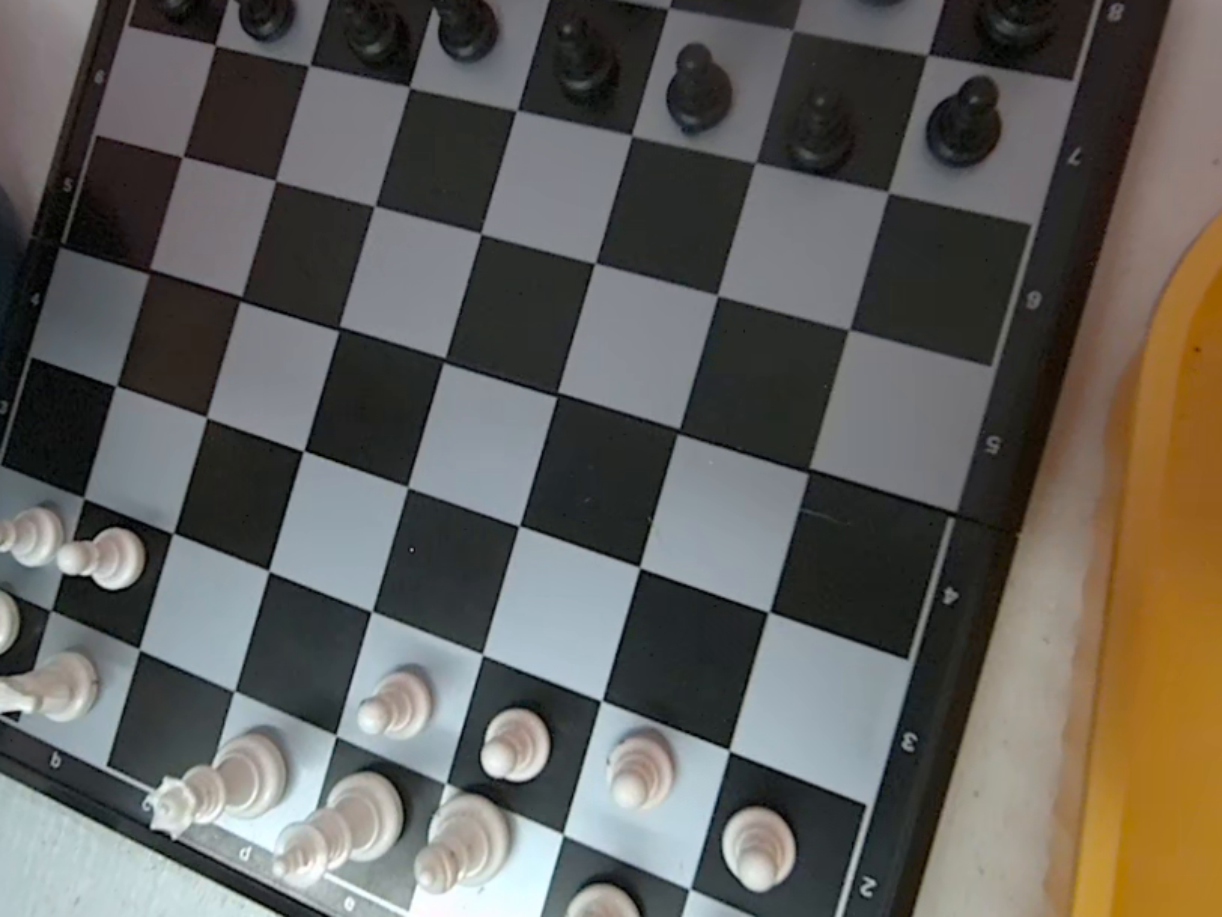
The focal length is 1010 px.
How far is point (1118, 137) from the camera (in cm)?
22.7
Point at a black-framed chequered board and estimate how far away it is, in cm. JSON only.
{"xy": [538, 399], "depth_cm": 25.8}
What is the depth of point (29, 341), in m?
0.303
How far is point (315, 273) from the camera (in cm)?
27.9
